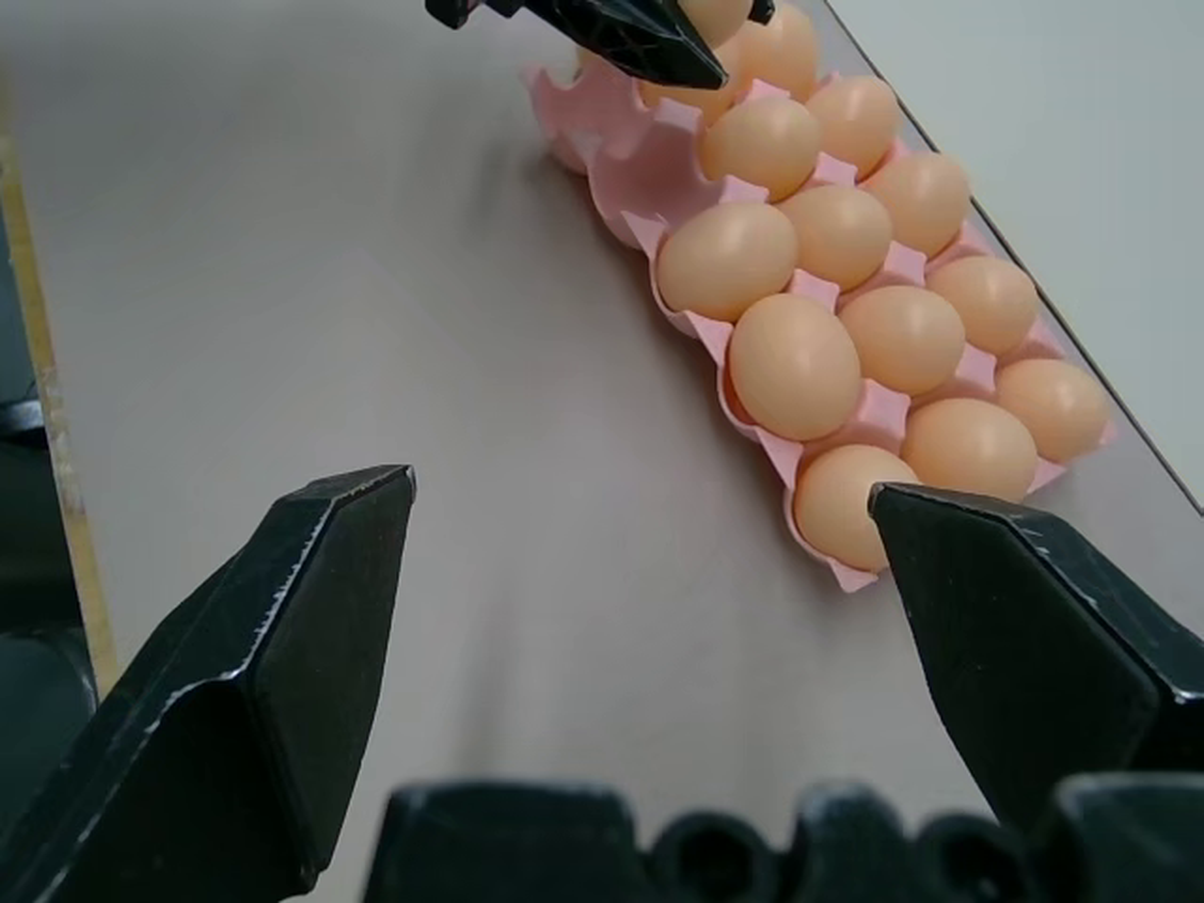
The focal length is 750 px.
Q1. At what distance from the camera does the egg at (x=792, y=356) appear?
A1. 9 inches

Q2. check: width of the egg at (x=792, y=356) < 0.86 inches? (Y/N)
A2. N

